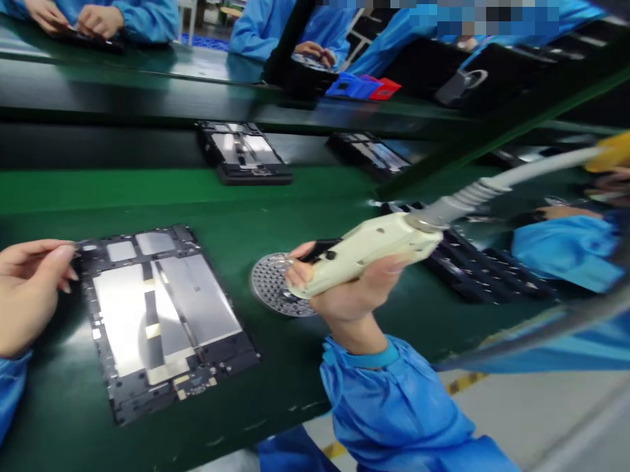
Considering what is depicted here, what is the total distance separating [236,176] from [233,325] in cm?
34.4

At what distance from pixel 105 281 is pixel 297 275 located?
0.701 ft

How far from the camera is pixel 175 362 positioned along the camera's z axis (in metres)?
0.175

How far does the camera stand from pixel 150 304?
0.626 ft

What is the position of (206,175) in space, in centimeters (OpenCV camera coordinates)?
(-20.2, -16.4, 39.6)

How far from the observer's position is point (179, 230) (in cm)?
25.8

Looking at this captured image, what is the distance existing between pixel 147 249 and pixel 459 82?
5.588ft

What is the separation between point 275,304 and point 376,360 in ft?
0.380

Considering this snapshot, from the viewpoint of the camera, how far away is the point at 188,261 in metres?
0.243

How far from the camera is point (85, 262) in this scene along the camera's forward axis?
16.7 cm

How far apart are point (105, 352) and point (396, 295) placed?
410 millimetres

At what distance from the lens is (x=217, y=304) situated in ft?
0.762

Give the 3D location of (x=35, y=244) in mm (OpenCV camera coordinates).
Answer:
(-238, 9, 111)

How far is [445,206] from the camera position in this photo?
0.532 ft

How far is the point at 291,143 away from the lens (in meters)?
0.667

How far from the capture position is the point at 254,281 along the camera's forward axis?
295mm

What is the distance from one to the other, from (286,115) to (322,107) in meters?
0.149

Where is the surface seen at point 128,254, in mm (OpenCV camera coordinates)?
(-215, 30, 202)
